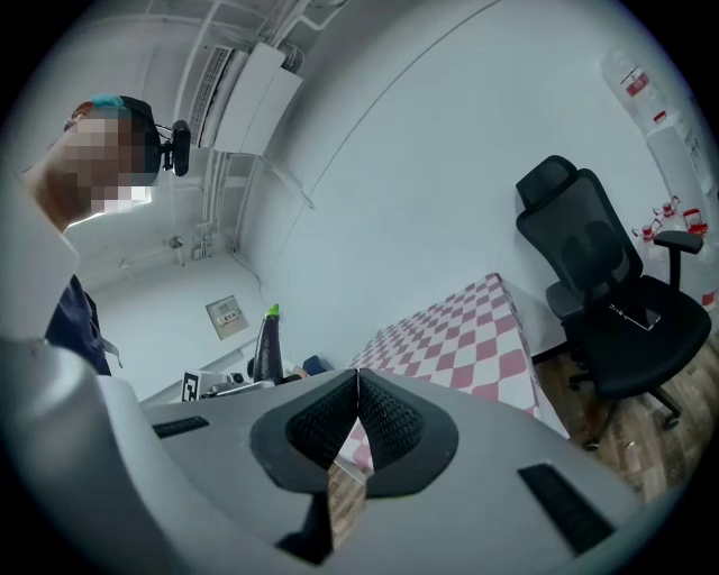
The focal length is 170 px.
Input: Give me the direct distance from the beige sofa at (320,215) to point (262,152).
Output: No beige sofa in view
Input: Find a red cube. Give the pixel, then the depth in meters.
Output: No red cube in this image
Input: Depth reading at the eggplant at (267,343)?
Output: 0.22 m
